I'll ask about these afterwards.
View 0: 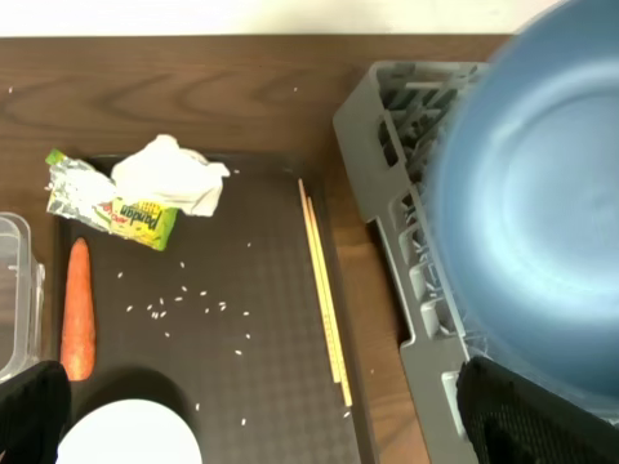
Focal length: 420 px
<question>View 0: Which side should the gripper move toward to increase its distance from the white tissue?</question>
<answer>right</answer>
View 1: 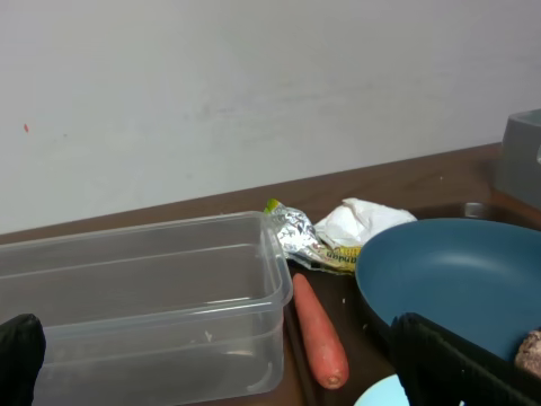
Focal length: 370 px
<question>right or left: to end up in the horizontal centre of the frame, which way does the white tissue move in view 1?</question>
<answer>left</answer>
